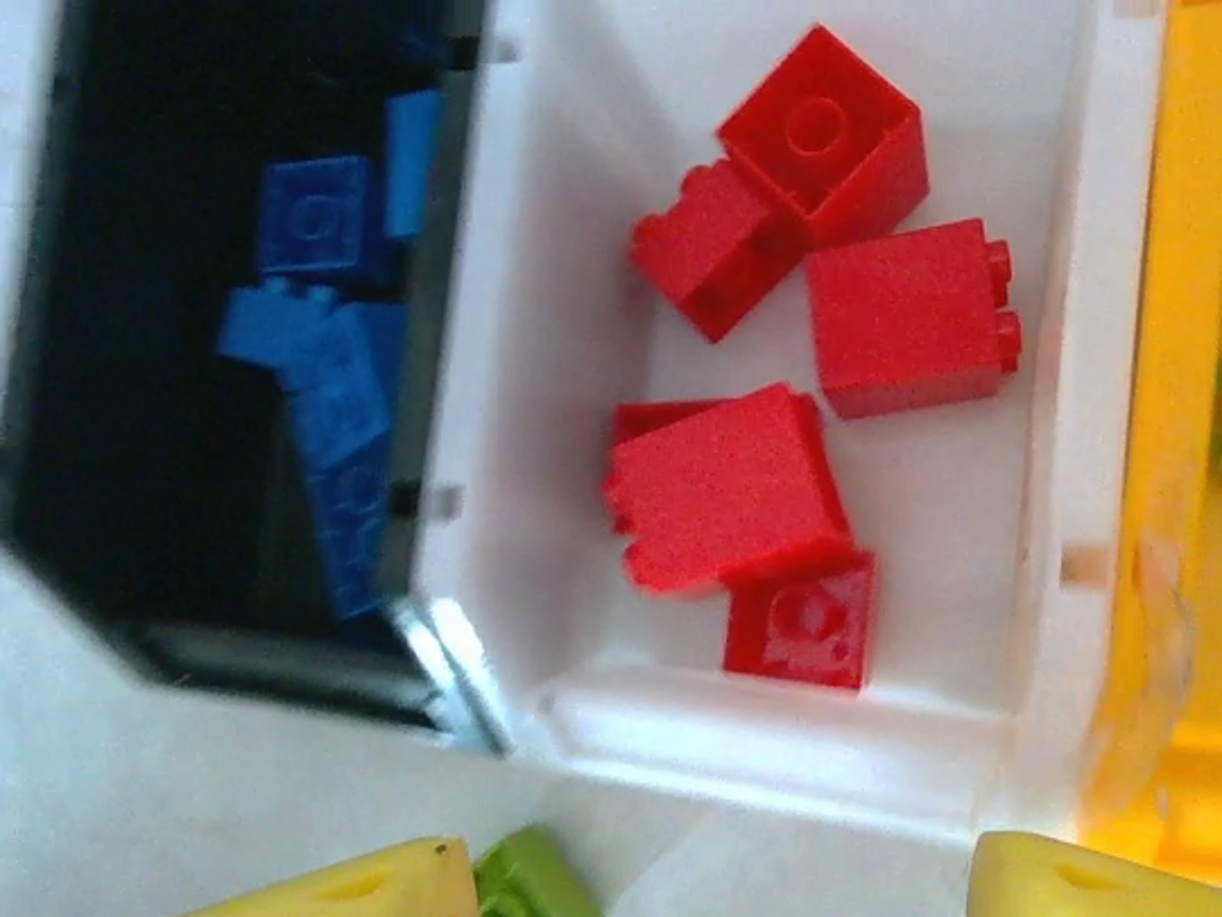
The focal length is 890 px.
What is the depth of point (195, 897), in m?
0.276
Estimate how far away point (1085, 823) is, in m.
0.158
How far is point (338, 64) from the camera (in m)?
0.228
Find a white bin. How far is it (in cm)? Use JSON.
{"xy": [596, 678], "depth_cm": 20.2}
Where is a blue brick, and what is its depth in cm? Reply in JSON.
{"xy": [320, 232], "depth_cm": 24.7}
